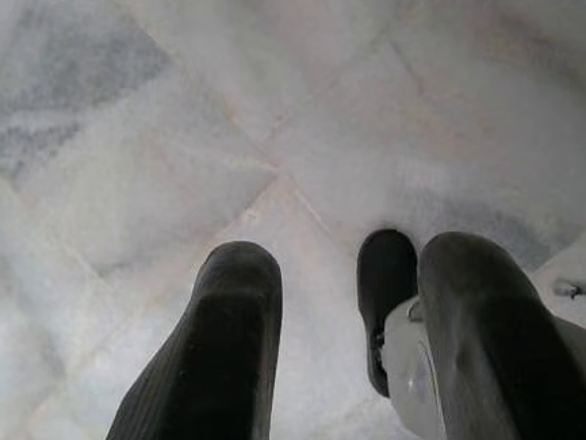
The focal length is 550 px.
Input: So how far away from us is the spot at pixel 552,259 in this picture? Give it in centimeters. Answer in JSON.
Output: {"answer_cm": 63.0}
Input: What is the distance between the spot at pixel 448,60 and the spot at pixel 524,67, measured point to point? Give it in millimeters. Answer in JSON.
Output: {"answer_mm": 87}
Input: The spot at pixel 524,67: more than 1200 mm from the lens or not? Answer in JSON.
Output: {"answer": false}
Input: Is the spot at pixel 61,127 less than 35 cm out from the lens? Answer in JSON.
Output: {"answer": false}
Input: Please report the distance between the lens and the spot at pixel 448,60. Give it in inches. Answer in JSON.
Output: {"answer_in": 24.9}
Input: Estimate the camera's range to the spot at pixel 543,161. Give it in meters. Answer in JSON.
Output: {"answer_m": 0.625}
